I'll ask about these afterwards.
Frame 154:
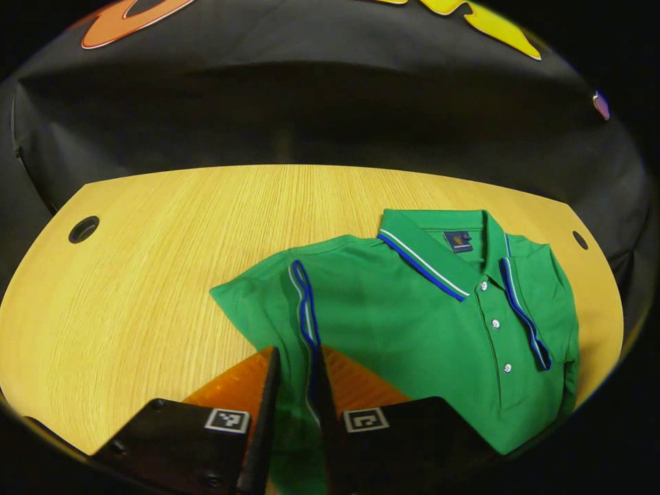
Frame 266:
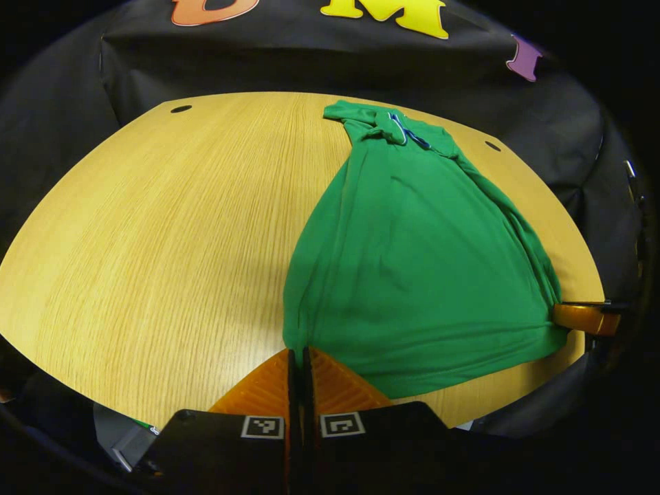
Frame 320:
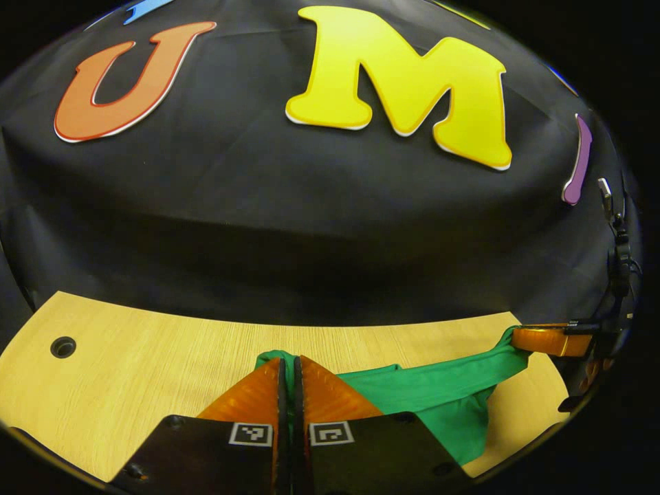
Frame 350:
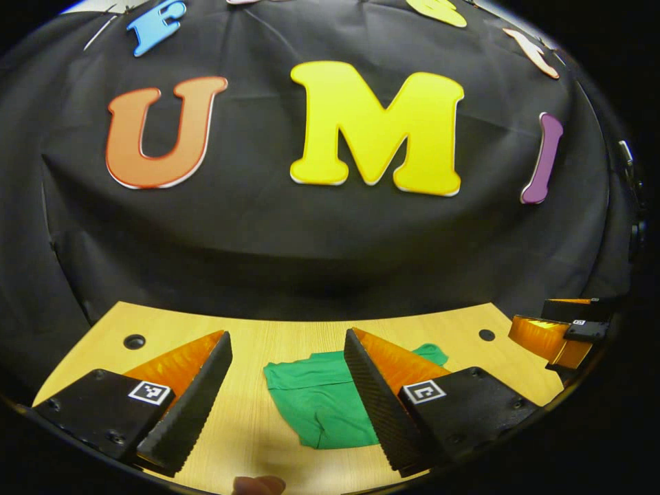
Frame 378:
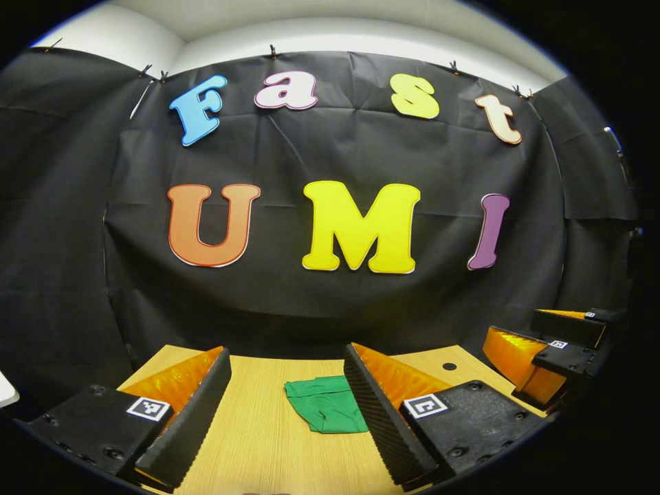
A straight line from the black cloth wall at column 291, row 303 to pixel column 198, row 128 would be 72.6 centimeters long.
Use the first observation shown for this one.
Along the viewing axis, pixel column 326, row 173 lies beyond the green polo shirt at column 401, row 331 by 11.2 centimeters.
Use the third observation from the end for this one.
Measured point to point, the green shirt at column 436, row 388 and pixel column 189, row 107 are 46.1 centimeters apart.
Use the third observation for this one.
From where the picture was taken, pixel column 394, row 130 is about 21.4 centimeters away.
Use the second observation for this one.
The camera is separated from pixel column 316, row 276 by 15.0 centimeters.
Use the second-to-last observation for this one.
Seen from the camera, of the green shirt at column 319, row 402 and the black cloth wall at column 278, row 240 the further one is the black cloth wall.
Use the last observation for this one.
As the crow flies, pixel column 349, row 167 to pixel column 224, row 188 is 37.5 centimeters.
